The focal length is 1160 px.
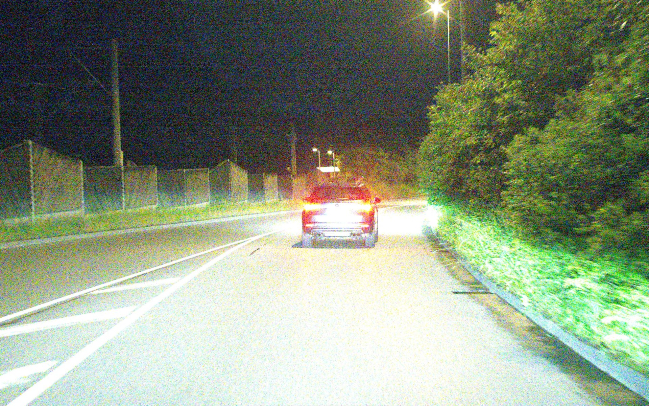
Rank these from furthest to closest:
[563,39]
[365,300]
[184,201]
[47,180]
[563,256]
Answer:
[184,201], [47,180], [563,39], [365,300], [563,256]

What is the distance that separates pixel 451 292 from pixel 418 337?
5.14 m

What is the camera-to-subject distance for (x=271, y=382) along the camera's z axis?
913cm

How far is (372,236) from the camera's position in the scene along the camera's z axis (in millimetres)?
27040

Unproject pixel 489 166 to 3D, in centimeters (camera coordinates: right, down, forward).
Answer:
(348, -66, 2417)

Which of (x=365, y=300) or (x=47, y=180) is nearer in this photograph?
(x=365, y=300)

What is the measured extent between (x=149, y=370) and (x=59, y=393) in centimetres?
115

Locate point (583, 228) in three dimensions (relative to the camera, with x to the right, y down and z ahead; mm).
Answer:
(2539, 282, 11269)

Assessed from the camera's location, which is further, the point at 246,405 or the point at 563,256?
the point at 563,256

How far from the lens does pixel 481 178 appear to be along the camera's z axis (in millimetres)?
23942

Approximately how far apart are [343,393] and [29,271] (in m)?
13.7

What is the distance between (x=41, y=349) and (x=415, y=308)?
551 cm

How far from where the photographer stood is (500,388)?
8.87 meters

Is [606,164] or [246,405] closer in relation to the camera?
[246,405]

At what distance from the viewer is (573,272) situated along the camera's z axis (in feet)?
36.3

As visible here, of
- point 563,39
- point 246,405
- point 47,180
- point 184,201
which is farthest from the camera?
point 184,201

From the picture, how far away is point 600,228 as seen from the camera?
36.6 ft

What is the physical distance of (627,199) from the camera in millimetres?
11293

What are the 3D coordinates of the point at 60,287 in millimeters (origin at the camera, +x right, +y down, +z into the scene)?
(-4044, 1352, 17868)

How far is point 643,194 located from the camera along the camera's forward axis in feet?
35.1

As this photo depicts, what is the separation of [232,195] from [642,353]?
46180 millimetres

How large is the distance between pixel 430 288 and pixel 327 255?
7.98 metres

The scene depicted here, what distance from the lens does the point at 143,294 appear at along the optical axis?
16691 mm
